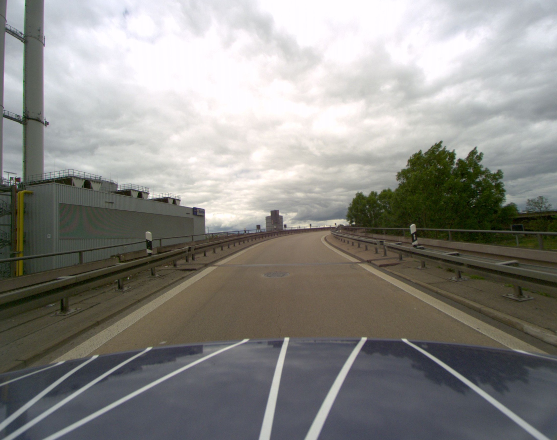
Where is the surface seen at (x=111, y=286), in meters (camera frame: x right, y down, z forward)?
(-3.32, 1.33, 4.70)

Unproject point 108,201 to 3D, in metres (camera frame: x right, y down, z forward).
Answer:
(-28.26, -3.05, 39.63)

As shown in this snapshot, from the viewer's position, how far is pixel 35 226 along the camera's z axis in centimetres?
3309

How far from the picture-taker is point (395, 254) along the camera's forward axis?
7.35 m

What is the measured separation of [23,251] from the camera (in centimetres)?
3182

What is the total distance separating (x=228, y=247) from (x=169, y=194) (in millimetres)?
46842

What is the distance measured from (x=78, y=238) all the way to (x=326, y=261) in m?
39.8

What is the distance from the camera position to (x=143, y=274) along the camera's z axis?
5707 millimetres

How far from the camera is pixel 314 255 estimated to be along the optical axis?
40.0 ft

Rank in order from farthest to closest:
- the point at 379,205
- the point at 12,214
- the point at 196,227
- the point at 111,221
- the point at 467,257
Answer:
1. the point at 196,227
2. the point at 111,221
3. the point at 12,214
4. the point at 379,205
5. the point at 467,257

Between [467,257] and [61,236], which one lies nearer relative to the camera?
[467,257]

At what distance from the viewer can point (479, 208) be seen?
1054 cm

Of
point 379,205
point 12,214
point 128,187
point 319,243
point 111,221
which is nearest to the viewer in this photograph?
point 319,243

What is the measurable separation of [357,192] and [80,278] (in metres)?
29.4

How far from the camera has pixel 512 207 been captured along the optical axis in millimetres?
11778

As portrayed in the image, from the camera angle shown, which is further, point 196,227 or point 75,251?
point 196,227

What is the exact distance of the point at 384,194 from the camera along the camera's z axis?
28.2 m

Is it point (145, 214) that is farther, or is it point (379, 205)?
point (145, 214)

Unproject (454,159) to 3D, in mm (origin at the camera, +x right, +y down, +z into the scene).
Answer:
(10095, -3458, 12718)

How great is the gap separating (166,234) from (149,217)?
5727 mm

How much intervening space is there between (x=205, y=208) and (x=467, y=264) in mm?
66129

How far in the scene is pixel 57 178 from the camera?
36.7 metres

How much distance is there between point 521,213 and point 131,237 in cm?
9756
